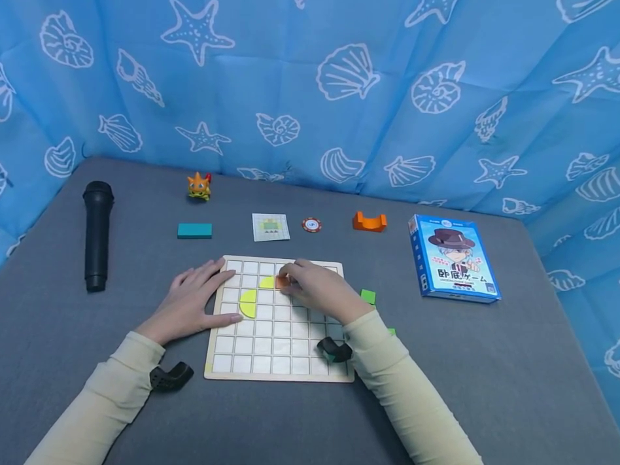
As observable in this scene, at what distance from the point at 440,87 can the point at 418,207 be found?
0.973 feet

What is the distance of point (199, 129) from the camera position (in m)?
0.579

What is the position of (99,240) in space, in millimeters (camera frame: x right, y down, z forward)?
(-365, 16, 513)

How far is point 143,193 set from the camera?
2.041 ft

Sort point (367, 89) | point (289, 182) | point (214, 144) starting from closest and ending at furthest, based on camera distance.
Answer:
point (367, 89)
point (214, 144)
point (289, 182)

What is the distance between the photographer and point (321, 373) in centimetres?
47.2

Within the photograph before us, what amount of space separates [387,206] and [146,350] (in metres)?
0.551

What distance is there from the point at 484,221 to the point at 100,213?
80.0 cm

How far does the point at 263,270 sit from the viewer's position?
55.8 cm

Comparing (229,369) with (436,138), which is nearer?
(229,369)

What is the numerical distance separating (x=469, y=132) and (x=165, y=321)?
23.72 inches

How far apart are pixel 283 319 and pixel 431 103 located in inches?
18.10

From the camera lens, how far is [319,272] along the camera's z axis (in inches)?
18.55

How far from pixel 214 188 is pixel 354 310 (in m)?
0.423

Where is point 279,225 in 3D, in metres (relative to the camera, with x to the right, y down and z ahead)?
(-0.061, -0.015, 0.620)

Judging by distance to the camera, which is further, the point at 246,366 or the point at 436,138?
the point at 436,138

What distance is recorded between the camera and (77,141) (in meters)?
0.609

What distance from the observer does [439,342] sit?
537 millimetres

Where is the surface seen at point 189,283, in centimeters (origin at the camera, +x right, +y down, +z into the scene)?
(-19.3, 9.1, 48.5)

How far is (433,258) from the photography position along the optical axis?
1.974 ft

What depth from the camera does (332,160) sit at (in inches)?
25.02

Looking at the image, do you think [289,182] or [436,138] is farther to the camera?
[289,182]

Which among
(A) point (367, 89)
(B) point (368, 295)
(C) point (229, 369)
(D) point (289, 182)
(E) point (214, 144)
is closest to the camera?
(C) point (229, 369)
